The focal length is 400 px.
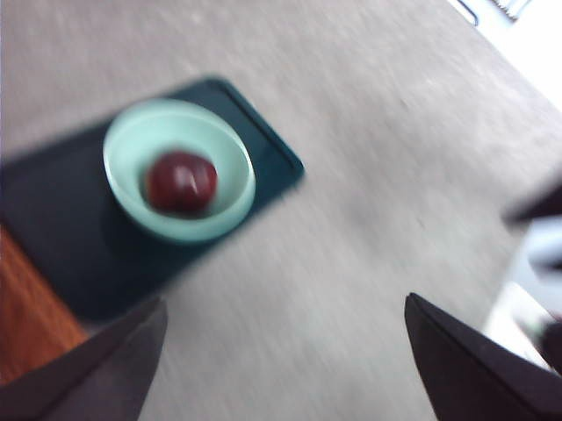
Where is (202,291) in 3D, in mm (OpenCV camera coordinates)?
(-76, 72, 354)

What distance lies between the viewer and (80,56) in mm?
418

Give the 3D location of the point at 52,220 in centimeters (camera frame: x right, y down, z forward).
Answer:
(-19.3, 0.8, 33.0)

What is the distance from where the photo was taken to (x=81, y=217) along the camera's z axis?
0.34 metres

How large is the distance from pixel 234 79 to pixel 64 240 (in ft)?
0.89

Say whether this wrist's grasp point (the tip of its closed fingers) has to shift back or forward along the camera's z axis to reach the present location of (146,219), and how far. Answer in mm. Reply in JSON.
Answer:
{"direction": "forward", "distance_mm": 194}

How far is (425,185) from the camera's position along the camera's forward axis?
531mm

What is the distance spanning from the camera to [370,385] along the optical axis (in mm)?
373

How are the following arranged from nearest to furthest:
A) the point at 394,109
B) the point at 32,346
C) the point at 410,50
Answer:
the point at 32,346
the point at 394,109
the point at 410,50

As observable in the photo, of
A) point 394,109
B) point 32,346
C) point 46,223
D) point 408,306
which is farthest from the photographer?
point 394,109

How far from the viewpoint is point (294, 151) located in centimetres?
47.0

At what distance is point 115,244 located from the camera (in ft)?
1.12

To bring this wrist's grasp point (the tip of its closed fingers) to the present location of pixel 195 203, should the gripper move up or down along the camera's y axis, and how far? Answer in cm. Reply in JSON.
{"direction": "up", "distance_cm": 3.6}

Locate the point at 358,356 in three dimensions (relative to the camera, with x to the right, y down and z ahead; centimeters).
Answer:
(6.8, 13.9, 38.2)

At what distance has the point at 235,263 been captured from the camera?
379 millimetres

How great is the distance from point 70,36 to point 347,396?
18.01 inches

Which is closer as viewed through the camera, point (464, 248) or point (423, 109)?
point (464, 248)

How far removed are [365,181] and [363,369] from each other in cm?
22.0

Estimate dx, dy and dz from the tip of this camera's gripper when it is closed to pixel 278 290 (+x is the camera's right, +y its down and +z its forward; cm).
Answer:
(-0.9, 4.7, 25.9)

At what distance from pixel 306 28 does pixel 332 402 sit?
1.627ft

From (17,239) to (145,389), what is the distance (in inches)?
10.59

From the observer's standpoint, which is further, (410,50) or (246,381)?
(410,50)

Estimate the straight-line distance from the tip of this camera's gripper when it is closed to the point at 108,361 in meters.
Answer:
0.05

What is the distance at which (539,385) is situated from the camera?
7.3 centimetres

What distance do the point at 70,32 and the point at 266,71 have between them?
22.2 cm

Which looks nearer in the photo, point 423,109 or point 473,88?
point 423,109

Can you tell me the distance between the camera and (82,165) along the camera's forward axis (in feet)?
1.19
